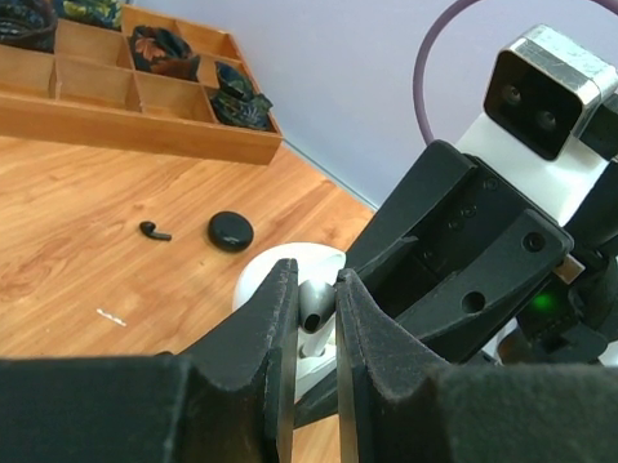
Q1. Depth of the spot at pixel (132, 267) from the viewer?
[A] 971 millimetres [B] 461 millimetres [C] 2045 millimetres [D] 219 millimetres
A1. B

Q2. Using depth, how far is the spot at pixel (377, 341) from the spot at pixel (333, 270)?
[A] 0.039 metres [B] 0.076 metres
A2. B

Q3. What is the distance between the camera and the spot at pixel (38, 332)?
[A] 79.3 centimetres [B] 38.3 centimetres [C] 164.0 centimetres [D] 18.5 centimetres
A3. B

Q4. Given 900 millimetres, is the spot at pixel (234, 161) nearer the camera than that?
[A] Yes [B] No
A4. A

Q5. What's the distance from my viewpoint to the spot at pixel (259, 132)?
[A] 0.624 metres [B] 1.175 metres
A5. A

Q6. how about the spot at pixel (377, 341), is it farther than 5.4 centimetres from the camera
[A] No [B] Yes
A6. B

